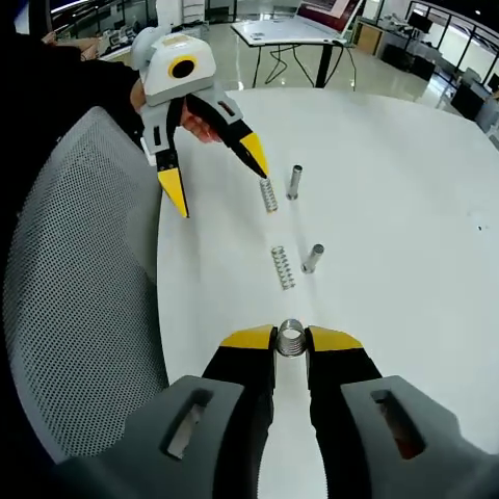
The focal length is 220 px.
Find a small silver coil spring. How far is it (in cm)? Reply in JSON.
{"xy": [281, 262], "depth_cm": 27.5}
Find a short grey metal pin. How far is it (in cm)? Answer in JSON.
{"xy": [318, 250], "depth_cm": 22.7}
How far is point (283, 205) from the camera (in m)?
0.322
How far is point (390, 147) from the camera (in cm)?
43.9
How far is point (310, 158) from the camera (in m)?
0.383
